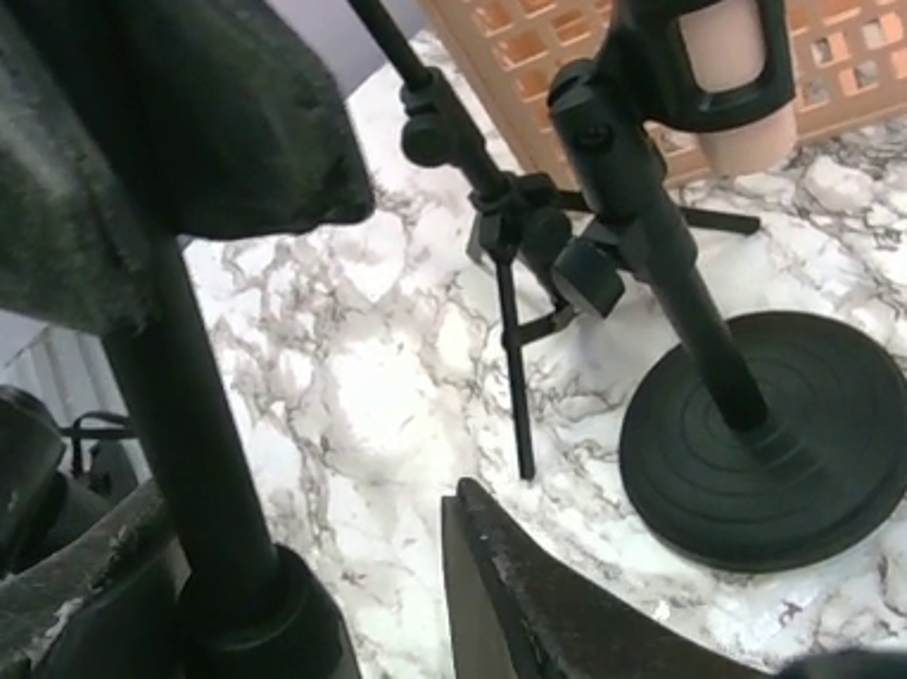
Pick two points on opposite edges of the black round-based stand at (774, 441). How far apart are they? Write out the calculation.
True span ≈ 11.0 cm
Endpoints: (639, 512), (902, 375)
Apparent span = √((902 - 639)² + (512 - 375)²) = 297 px
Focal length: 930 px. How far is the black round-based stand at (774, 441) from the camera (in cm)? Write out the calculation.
Distance = focal length · true span / apparent span = 930 · 11.0 / 297 = 34.4 cm
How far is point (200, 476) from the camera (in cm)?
10.5
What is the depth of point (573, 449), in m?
0.422
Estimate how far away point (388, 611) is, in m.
0.430
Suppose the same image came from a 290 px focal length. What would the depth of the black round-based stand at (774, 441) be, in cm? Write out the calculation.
Distance = focal length · true span / apparent span = 290 · 11.0 / 297 = 10.7 cm
